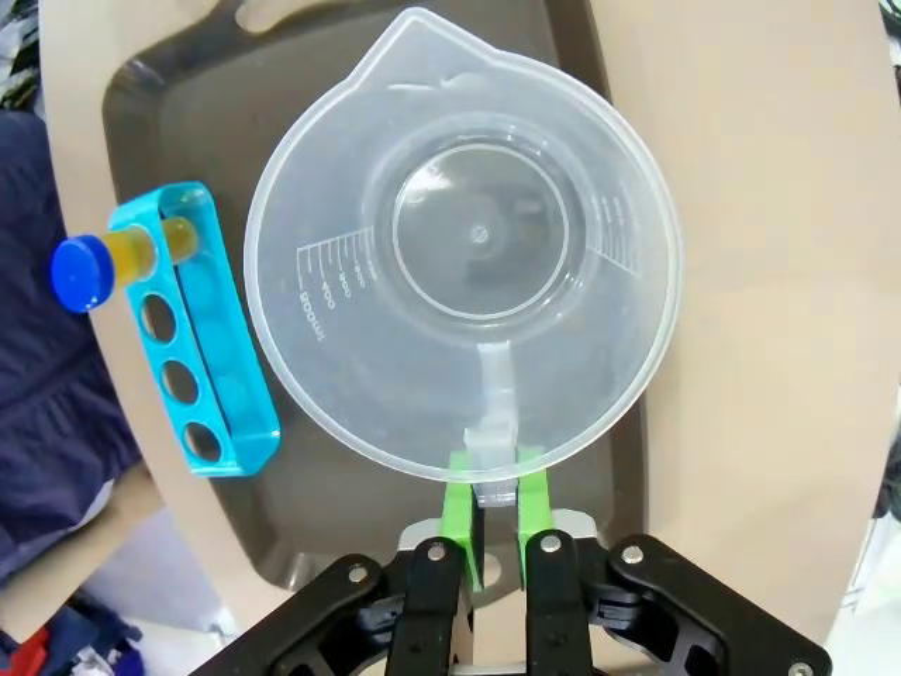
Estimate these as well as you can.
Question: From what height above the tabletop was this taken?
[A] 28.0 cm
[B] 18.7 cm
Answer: A

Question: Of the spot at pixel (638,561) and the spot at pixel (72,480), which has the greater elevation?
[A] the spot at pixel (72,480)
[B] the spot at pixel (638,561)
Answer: B

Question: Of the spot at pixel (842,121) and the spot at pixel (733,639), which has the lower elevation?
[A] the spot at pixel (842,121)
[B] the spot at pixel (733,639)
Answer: A

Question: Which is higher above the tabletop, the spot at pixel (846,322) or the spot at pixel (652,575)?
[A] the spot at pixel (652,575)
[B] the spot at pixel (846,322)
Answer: A

